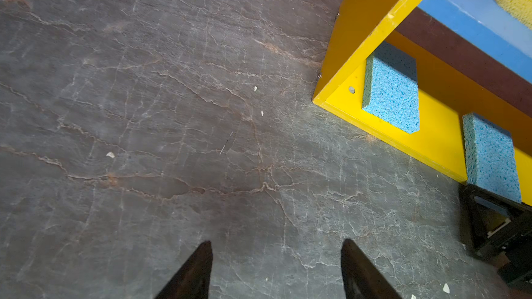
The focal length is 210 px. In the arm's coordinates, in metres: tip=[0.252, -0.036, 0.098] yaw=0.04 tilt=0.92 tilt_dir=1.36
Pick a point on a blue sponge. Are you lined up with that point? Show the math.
Blue sponge: pixel (391, 90)
Spot straight below the gripper: (240, 243)
Gap right in the image ~ 0.181 m
Gap up in the image ~ 0.163 m
Image right, in the arm's axes = (cos(yaw), sin(yaw)) = (cos(0.04), sin(0.04)) = (0.999, 0.040)
Image up, in the arm's axes = (-sin(yaw), cos(yaw)) = (-0.040, 0.999)
Move = gap right * image right + gap up * image up = 0.181 * (0.999, 0.040) + 0.163 * (-0.040, 0.999) = (0.174, 0.170) m
New position = tip + move = (0.252, -0.036) + (0.174, 0.170) = (0.426, 0.134) m
Distance to move = sqrt(0.174**2 + 0.170**2) = 0.243 m
Lined up (within 0.02 m)? 0.243 >= 0.02, so no
